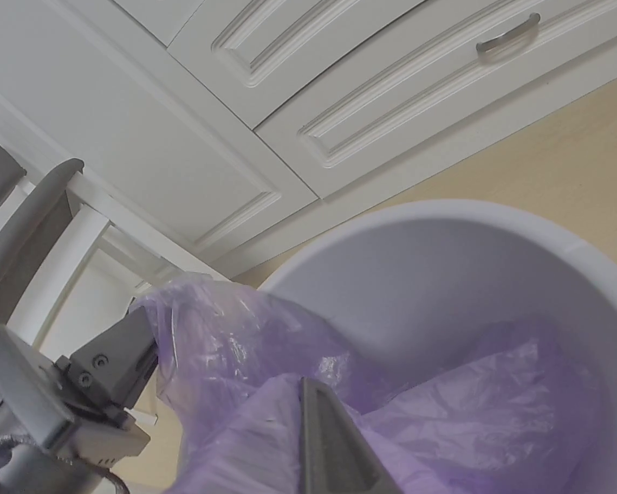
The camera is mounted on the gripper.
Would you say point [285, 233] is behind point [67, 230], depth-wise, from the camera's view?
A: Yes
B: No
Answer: A: Yes
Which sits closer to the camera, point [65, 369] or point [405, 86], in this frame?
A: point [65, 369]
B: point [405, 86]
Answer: A: point [65, 369]
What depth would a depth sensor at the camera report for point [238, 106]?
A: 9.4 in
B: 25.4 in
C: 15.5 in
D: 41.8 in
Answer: C: 15.5 in
